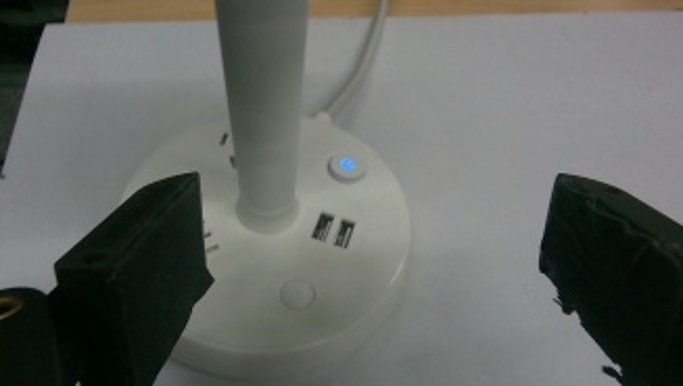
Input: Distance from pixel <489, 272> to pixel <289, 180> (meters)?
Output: 0.11 m
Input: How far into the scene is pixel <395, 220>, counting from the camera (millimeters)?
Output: 187 mm
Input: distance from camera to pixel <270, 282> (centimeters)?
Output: 16 cm
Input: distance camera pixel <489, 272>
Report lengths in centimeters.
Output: 21 cm
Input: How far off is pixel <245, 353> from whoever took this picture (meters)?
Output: 0.15 m
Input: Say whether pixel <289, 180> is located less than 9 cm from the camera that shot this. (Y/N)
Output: N
